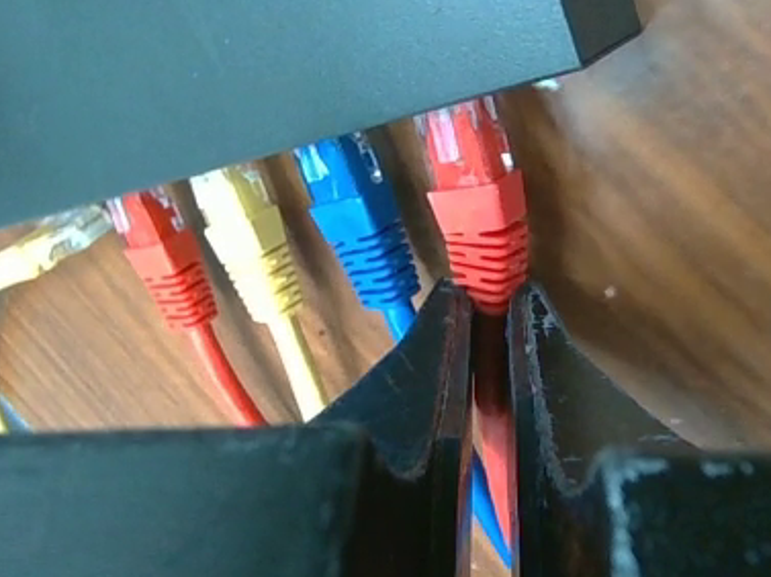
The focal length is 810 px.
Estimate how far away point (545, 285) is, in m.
0.15
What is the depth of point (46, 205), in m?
0.15
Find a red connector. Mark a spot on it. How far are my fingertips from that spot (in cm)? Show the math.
Where the fingertips would meet: pixel (491, 285), depth ≈ 14.9 cm
Red connector: pixel (475, 197), depth ≈ 12.3 cm
Forward = object depth - fingertip depth = 12.3 - 14.9 = -2.6 cm
Right of the fingertips ≈ -0.2 cm
Down from the fingertips ≈ -1.7 cm
Distance = √(forward² + right² + down²) = √((-2.6)² + (-0.2)² + (-1.7)²) = 3.1 cm
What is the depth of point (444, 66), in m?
0.11
